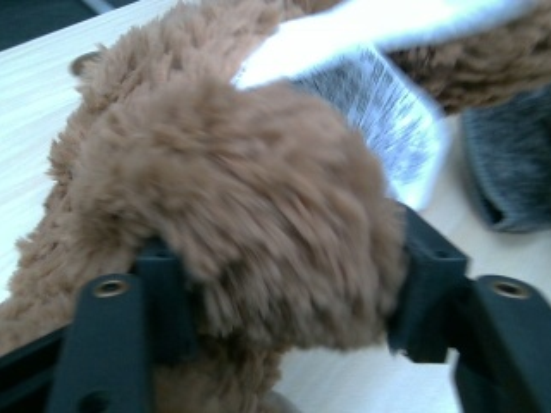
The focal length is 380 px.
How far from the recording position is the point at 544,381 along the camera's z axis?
0.164 ft

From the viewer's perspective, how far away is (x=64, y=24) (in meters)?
1.573

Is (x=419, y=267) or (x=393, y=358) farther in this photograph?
(x=393, y=358)

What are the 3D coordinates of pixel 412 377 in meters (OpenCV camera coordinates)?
(0.071, 0.089, 0.198)

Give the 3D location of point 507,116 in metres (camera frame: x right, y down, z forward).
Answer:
(0.161, -0.063, 0.269)

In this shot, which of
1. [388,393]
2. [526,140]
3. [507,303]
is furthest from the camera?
[526,140]

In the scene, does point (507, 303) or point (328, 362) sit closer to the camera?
point (507, 303)

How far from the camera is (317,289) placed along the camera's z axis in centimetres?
7.4

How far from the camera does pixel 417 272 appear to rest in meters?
0.074

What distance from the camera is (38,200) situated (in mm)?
244

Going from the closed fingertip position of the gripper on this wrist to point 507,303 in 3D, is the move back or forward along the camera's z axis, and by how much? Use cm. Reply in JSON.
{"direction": "back", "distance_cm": 4.9}

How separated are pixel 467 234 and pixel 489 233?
0.053 feet

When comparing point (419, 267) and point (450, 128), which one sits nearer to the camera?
point (419, 267)

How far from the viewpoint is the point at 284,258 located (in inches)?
2.87

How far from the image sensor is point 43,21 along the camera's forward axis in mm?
1576

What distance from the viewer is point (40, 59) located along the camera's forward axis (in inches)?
13.55

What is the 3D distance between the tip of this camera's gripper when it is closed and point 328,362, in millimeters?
114

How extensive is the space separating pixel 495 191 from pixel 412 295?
227mm

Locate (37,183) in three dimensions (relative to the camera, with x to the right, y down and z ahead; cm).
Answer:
(-16.9, -1.6, 25.3)

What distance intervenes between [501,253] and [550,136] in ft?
0.275

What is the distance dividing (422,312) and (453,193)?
0.231 meters

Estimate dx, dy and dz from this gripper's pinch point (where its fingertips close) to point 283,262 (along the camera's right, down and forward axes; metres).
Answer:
(-0.001, 0.003, -0.041)

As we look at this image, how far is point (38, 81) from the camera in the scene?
324 mm

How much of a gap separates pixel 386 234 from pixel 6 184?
27.4 centimetres

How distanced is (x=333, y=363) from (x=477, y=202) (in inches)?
6.49

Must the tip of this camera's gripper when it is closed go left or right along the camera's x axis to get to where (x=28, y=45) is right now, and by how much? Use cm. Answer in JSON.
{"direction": "left", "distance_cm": 25.0}

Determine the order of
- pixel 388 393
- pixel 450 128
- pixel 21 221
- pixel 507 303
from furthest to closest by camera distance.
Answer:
pixel 450 128 → pixel 21 221 → pixel 388 393 → pixel 507 303
